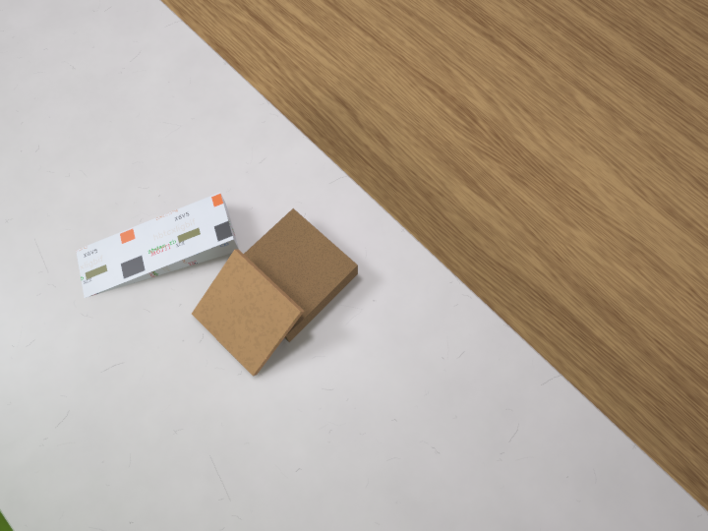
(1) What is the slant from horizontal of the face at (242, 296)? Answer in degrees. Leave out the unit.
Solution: 31
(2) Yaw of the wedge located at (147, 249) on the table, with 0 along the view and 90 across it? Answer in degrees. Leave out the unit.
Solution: 74
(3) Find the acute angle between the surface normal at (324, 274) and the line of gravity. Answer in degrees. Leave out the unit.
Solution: 0
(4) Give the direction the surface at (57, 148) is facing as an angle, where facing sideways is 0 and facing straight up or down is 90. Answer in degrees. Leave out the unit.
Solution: 90
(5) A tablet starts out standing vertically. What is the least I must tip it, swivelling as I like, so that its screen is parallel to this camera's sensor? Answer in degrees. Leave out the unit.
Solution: 69
